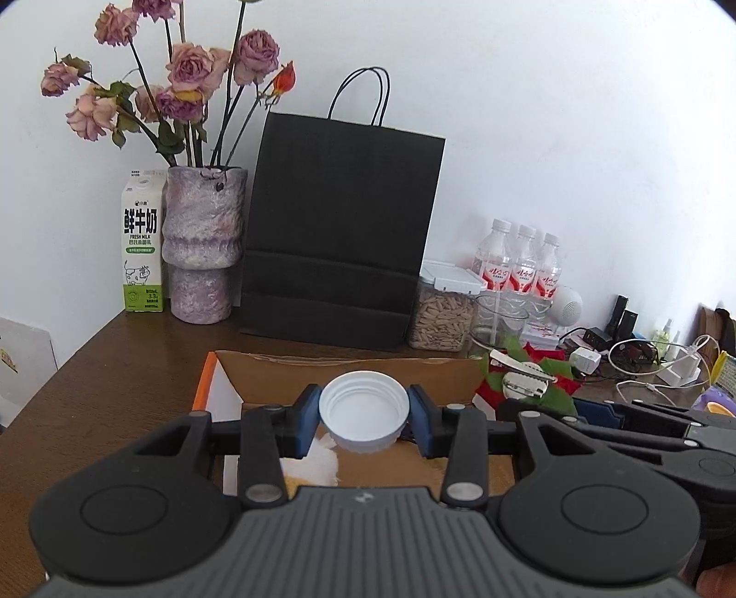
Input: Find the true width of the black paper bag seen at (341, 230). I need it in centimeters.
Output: 25.1 centimeters
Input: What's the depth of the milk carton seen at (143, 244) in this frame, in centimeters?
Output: 45.4 centimeters
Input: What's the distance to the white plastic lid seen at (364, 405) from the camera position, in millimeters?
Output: 138 millimeters
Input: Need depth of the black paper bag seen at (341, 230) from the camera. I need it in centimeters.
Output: 46.7 centimeters
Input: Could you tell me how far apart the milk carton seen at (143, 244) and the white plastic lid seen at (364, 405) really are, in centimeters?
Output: 49.2 centimeters
